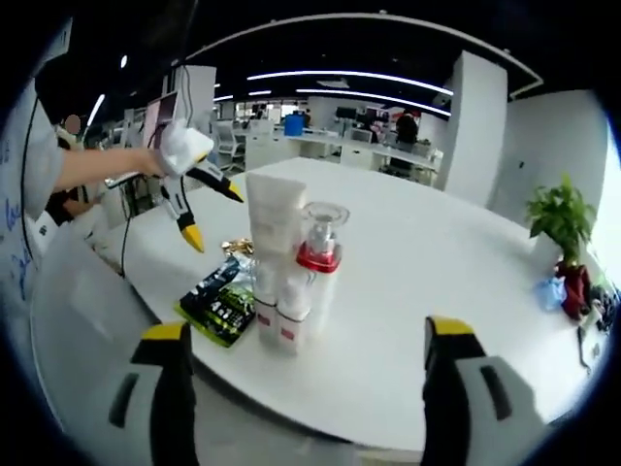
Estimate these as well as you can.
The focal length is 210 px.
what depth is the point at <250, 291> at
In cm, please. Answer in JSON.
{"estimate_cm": 28.3}

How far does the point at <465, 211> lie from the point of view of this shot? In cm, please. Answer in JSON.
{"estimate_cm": 73.1}

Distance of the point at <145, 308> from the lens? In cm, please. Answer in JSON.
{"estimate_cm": 23.1}

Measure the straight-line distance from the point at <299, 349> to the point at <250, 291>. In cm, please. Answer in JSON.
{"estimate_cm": 11.8}

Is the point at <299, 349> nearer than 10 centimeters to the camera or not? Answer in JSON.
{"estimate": false}

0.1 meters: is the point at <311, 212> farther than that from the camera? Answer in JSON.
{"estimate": true}

